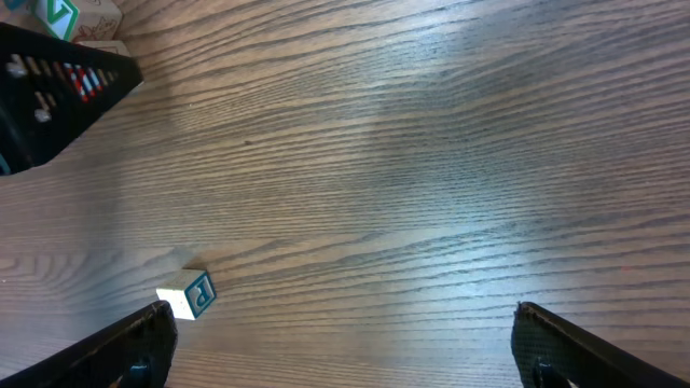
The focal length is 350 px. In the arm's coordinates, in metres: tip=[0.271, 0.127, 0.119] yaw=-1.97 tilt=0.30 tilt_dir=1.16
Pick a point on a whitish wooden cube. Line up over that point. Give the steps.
Whitish wooden cube: at (188, 291)
Spot straight below the gripper: (408, 165)
Offset right in the picture ≈ -0.163 m
Offset up in the picture ≈ -0.116 m
Picture right, in the arm's axes = (cos(yaw), sin(yaw)) = (cos(-1.97), sin(-1.97)) = (-0.389, -0.921)
Picture up, in the arm's axes = (-sin(yaw), cos(yaw)) = (0.921, -0.389)
Move = offset right × picture right + offset up × picture up = -0.163 × (-0.389, -0.921) + (-0.116) × (0.921, -0.389) = (-0.043, 0.195) m
New position = tip + move = (0.271, 0.127) + (-0.043, 0.195) = (0.228, 0.322) m
Distance to move = √((-0.043)² + 0.195²) = 0.200 m
Already lined up (within 0.02 m)? 0.200 ≥ 0.02, so no
